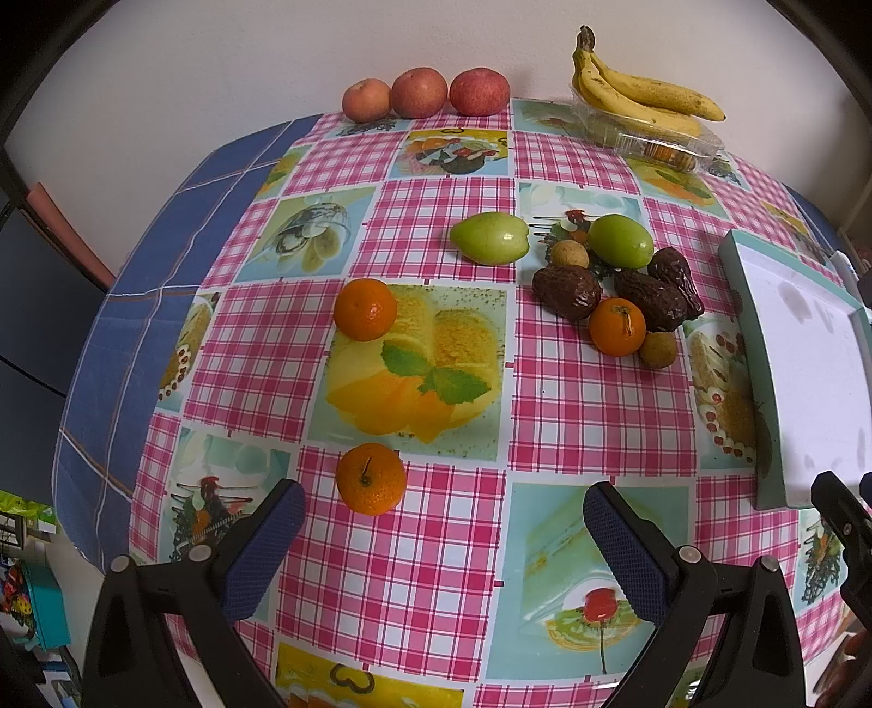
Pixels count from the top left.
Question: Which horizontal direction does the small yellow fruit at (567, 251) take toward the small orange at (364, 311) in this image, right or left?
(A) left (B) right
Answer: A

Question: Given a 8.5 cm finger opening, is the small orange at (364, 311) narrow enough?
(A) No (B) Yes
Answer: B

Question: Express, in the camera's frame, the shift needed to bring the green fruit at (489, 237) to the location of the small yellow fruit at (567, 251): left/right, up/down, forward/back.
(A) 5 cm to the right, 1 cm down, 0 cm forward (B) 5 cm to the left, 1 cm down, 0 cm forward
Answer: A

